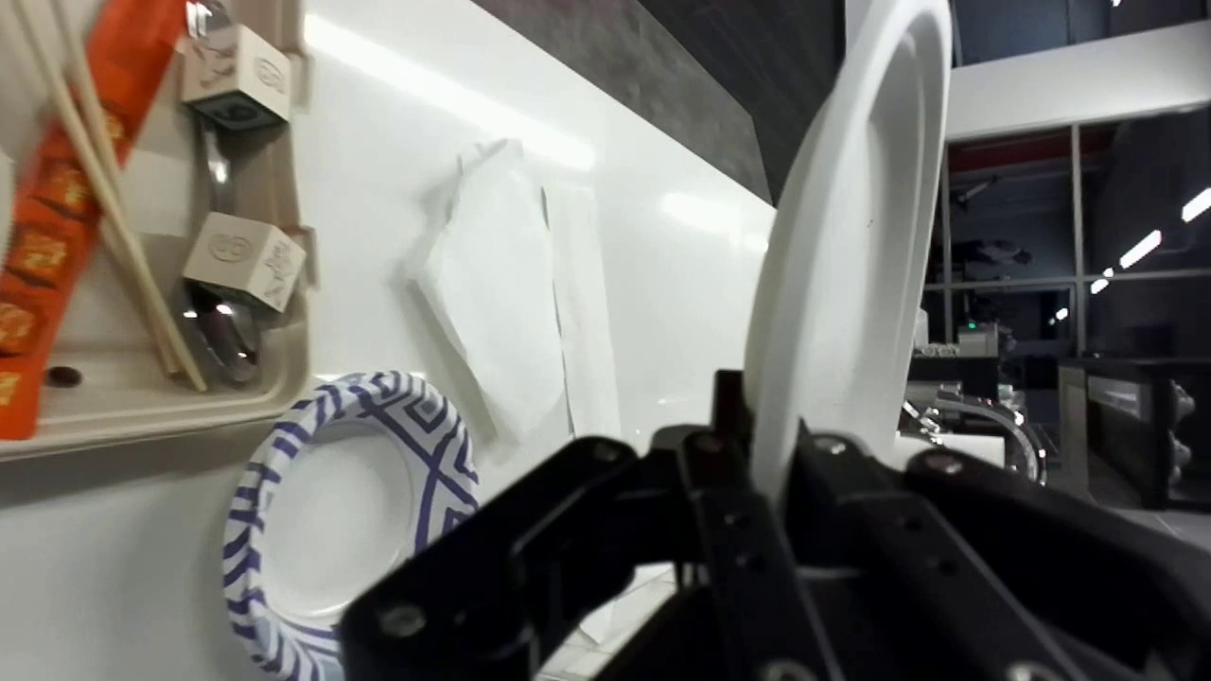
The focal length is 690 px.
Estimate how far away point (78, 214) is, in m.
0.252
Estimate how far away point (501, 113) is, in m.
0.500
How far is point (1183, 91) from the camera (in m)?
4.184
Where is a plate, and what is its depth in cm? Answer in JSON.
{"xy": [359, 480], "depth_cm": 37.2}
